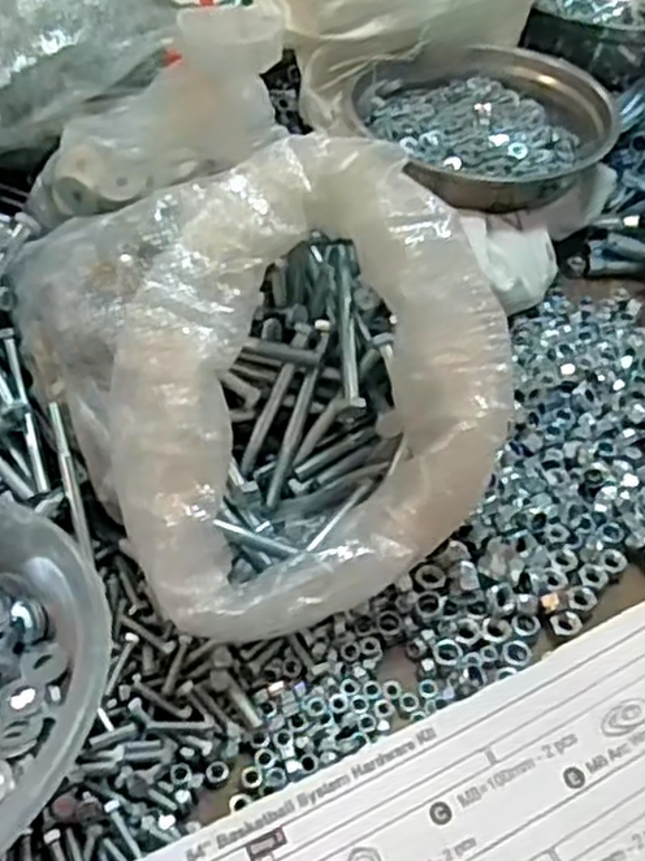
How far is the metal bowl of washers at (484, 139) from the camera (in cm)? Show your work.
Endpoints: (362, 131), (606, 91)
Actual size ~ 20.3 cm
Size in pixels = sqrt((606 - 362)**2 + (131 - 91)**2) = 247 px
Focal length ~ 870 px
Depth = focal length * actual size / size in pixels = 870 * 20.3 / 247 = 71.5 cm
